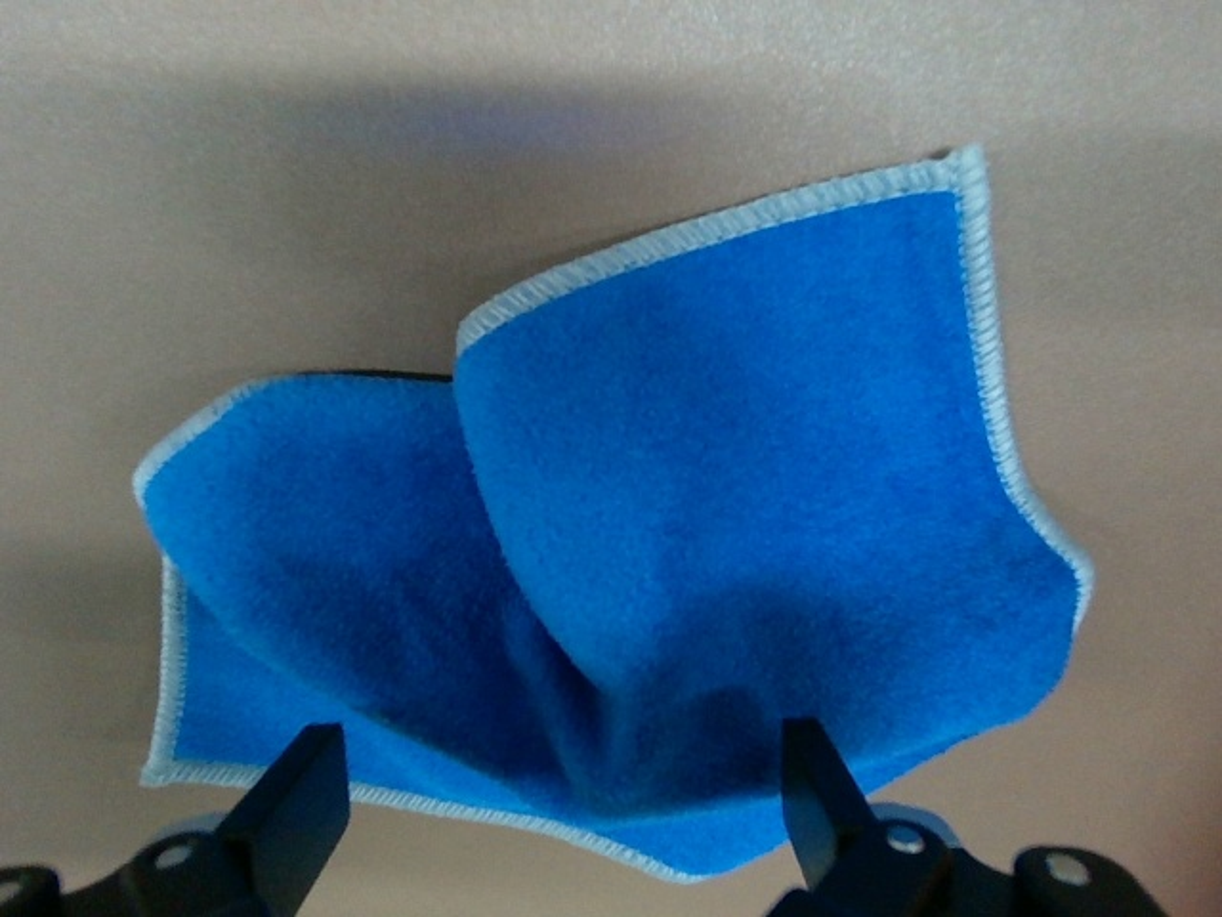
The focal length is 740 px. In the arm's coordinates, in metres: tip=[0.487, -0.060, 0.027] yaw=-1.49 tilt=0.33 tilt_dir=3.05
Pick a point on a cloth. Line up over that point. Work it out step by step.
Cloth: pixel (726, 535)
Spot straight below the gripper: (566, 730)
Gap right in the image ≈ 0.034 m
Gap up in the image ≈ 0.044 m
Image right, in the arm's axes = (cos(yaw), sin(yaw)) = (cos(-1.49), sin(-1.49)) = (0.081, -0.997)
Image up, in the arm's axes = (-sin(yaw), cos(yaw)) = (0.997, 0.081)
Move = gap right × image right + gap up × image up = 0.034 × (0.081, -0.997) + 0.044 × (0.997, 0.081) = (0.047, -0.030) m
Goal = tip + move = (0.487, -0.060) + (0.047, -0.030) = (0.534, -0.090) m
Distance to move = √(0.047² + (-0.030)²) = 0.056 m
Lined up to begin with (within 0.02 m)? 0.056 ≥ 0.02, so no
